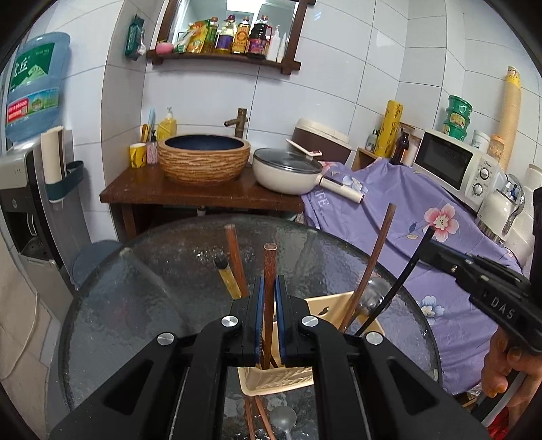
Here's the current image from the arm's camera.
Q1. Tell me the distance from the camera to point [375, 92].
1: 45.3 cm
2: 96.6 cm
3: 439.7 cm
4: 206.1 cm
A1. 2: 96.6 cm

Q2. Tell me the distance from the camera to point [362, 370].
1: 2.0 cm
2: 5.8 cm
3: 3.4 cm
4: 1.2 cm
A2. 2: 5.8 cm

Q3. Tell me the distance from the camera to point [424, 169].
1: 45.9 cm
2: 78.5 cm
3: 26.8 cm
4: 134.2 cm
A3. 2: 78.5 cm

Q4. Tell me the distance from the camera to point [420, 316].
1: 38.4 cm
2: 61.9 cm
3: 99.8 cm
A4. 1: 38.4 cm

Q5. Tell me the distance from the camera to point [309, 55].
1: 127.5 cm
2: 80.9 cm
A5. 2: 80.9 cm

Q6. Tell me the distance from the camera to point [187, 173].
1: 133.2 cm
2: 33.1 cm
3: 66.4 cm
A6. 3: 66.4 cm

